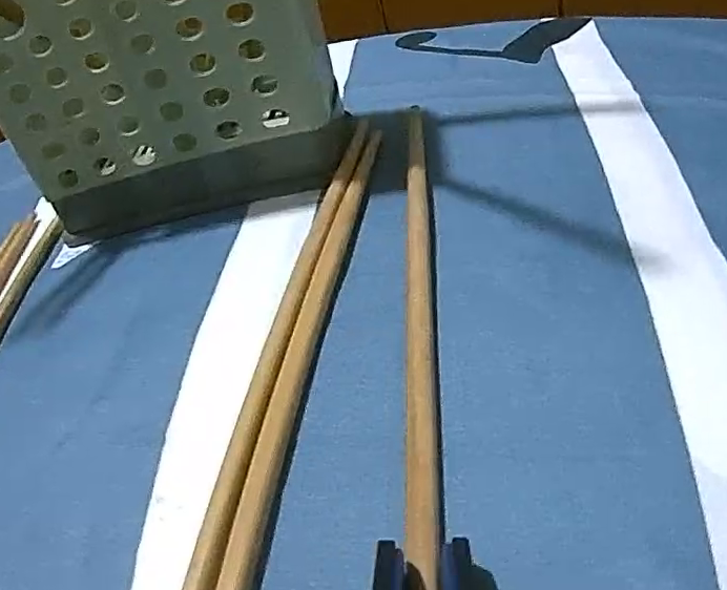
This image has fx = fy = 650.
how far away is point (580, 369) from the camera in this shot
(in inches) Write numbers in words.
Six inches

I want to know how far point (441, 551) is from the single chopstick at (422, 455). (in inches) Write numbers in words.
One inch

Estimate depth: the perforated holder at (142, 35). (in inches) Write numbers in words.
Eight inches

